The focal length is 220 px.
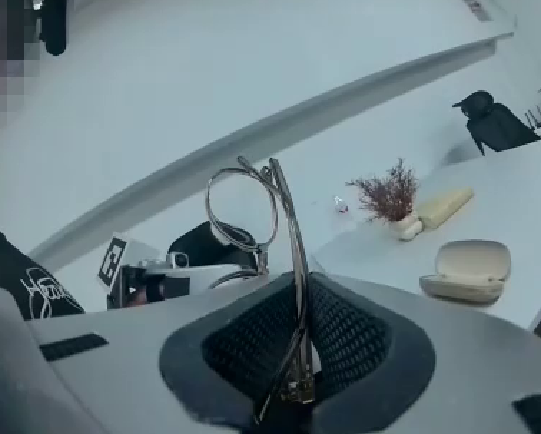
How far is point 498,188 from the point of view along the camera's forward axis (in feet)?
1.608

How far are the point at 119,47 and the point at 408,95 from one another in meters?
1.950

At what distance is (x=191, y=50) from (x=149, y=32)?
35.6 centimetres

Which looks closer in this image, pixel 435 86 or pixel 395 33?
pixel 395 33

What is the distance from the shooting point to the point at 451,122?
1.170 meters

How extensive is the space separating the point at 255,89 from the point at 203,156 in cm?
44.6

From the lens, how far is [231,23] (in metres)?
0.974

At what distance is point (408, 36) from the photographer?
3.257ft

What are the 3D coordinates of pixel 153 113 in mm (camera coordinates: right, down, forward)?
(-622, -502, 992)

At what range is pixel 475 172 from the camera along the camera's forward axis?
709 millimetres

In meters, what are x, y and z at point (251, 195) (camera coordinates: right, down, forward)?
(-0.104, -0.112, 1.155)

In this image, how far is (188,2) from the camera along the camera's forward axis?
3.139ft

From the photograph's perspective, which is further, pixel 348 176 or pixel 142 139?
pixel 348 176

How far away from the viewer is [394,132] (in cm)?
116.2

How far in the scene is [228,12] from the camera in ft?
3.179

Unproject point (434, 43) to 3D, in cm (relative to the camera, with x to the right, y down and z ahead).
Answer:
(120.4, -125.2, 99.5)

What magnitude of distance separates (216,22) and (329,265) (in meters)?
1.469

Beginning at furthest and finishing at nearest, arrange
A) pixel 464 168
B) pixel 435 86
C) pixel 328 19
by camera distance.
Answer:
1. pixel 435 86
2. pixel 328 19
3. pixel 464 168

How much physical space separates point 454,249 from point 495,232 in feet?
0.480

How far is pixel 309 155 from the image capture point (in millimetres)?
1157

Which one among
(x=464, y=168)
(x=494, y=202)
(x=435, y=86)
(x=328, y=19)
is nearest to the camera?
(x=494, y=202)

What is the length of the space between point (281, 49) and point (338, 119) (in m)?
0.535

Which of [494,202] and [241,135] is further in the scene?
[241,135]
